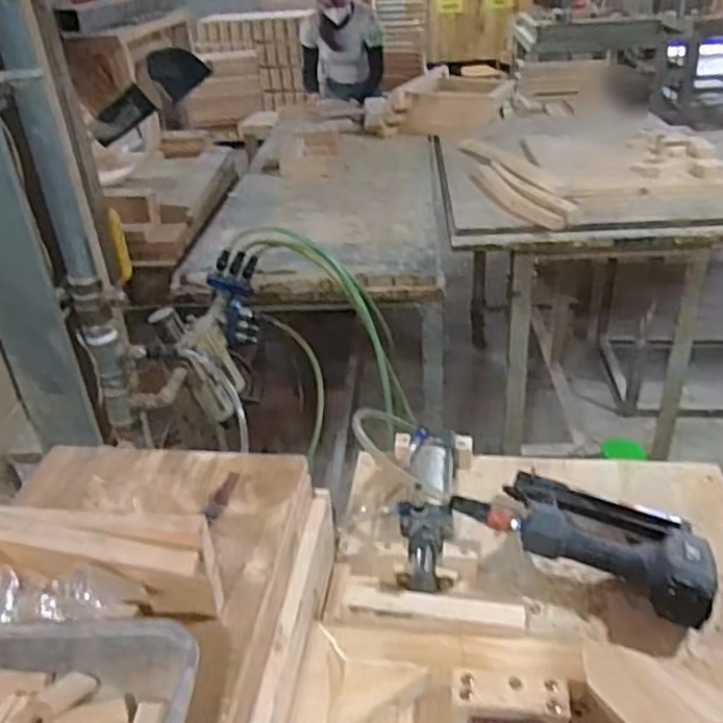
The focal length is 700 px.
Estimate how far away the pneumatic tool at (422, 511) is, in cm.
86.1
